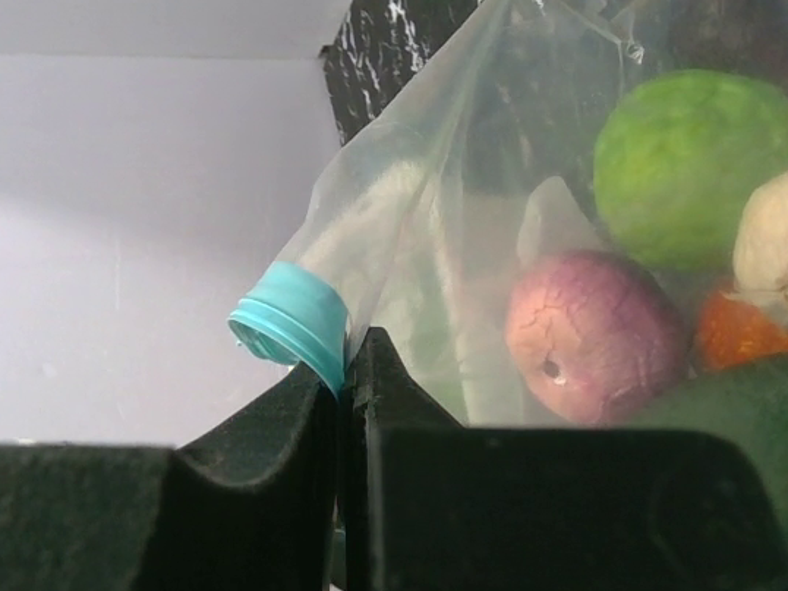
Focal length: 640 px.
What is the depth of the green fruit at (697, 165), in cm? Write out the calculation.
Real size ≈ 6.1 cm
Opposite edges: (620, 104), (745, 204)
Size in the image = √((745 - 620)² + (204 - 104)²) = 160 px
Depth = focal length × real size / size in the image = 640 × 6.1 / 160 = 24.4 cm
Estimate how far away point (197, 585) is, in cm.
4.4
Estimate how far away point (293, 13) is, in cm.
86.9
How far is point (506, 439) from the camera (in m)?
0.034
